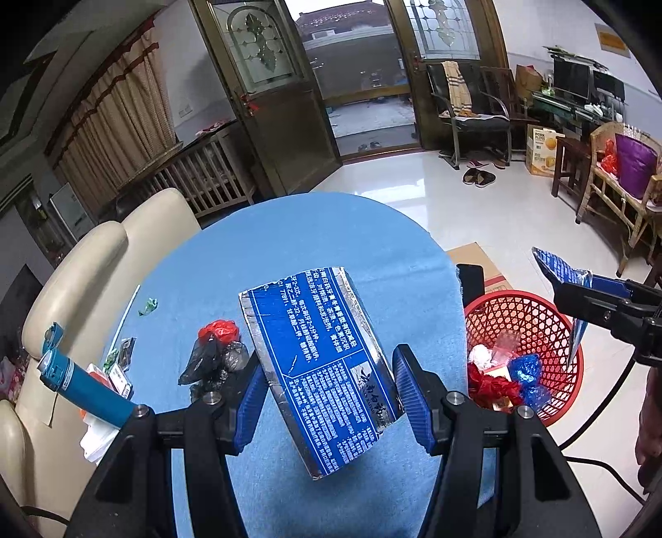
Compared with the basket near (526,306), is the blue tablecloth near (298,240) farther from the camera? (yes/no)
yes
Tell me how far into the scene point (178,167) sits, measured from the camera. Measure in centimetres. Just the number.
177.8
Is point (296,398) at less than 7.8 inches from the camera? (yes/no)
yes
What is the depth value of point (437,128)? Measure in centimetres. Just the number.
202.6
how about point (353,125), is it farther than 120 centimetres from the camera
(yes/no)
yes
